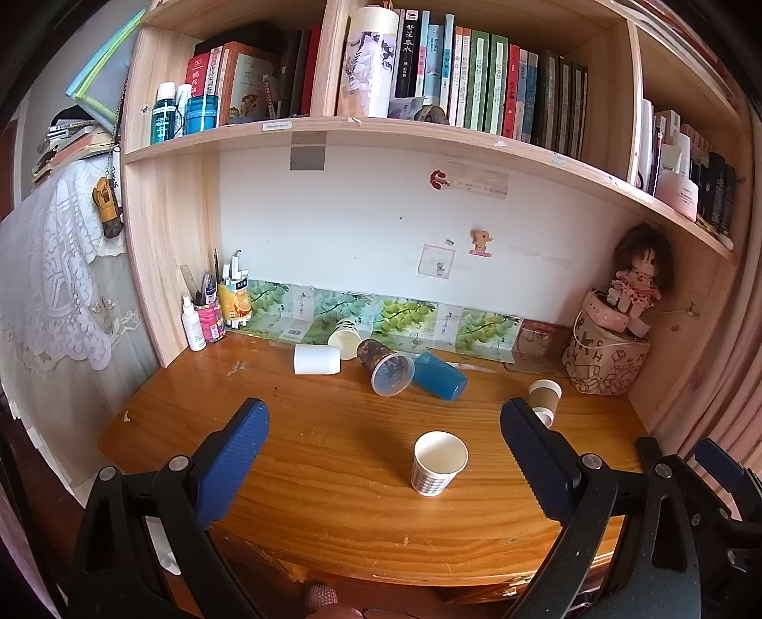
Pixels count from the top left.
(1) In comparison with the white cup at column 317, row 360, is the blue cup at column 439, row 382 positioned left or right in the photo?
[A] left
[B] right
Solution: [B]
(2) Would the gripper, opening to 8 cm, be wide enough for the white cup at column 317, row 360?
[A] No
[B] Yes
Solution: [B]
